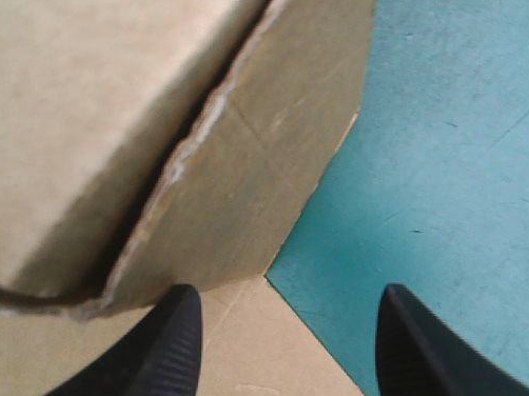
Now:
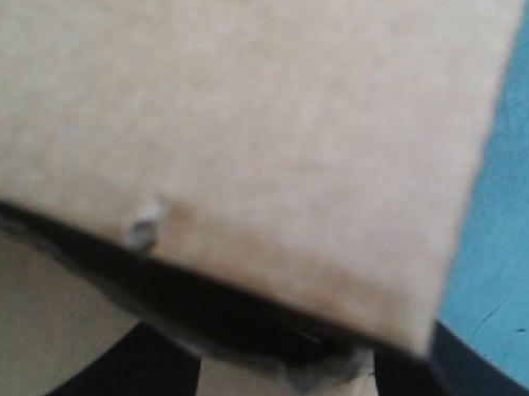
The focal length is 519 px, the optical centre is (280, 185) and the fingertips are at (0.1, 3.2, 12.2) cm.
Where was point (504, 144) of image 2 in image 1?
[437, 67]
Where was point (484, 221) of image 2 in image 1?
[404, 136]
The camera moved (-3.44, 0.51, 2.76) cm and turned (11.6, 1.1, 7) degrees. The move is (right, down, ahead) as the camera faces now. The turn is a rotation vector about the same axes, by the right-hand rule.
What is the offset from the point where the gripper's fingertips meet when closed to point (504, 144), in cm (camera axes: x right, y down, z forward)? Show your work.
In image 1: (437, 67)
Lens distortion: small
With the camera's turn undone = (437, 67) rotated by (-11.6, -1.1, -7) degrees = (413, 157)
Disparity in x = 413 − 504 = -91 px
Pixels from centre = 413 − 280 = 133 px
Depth = (focal length × move right − pixels from centre × move ahead) ÷ disparity = (519 × (-3.44) − 133 × 2.76) ÷ (-91) = (-1785.36 − 367.08) ÷ (-91) = -2152.44 ÷ (-91) = 23.7 cm
Right of the camera = (x − centre x) × depth ÷ focal length = (504 − 280) × 23.7 ÷ 519 = 10.2 cm
Down from the camera = (y − centre y) × depth ÷ focal length = (144 − 185) × 23.7 ÷ 519 = -1.9 cm
From the fingertips = (right, down, depth) − fingertips = (10.2, -1.9, 23.7) − (0.1, 3.2, 12.2) = (10.1, -5.1, 11.5) cm
Between the fingers? no
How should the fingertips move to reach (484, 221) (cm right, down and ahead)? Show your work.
In image 1: (404, 136)
Lens distortion: small
With the camera's turn undone = (404, 136) rotated by (-11.6, -1.1, -7) degrees = (393, 227)
Disparity in x = 393 − 484 = -91 px
Pixels from centre = 393 − 280 = 113 px
Depth = (focal length × move right − pixels from centre × move ahead) ÷ disparity = (519 × (-3.44) − 113 × 2.76) ÷ (-91) = (-1785.36 − 311.88) ÷ (-91) = -2097.24 ÷ (-91) = 23.0 cm
Right of the camera = (x − centre x) × depth ÷ focal length = (484 − 280) × 23.0 ÷ 519 = 9.0 cm
Down from the camera = (y − centre y) × depth ÷ focal length = (221 − 185) × 23.0 ÷ 519 = 1.6 cm
From the fingertips = (right, down, depth) − fingertips = (9.0, 1.6, 23.0) − (0.1, 3.2, 12.2) = (8.9, -1.6, 10.8) cm
Between the fingers? no
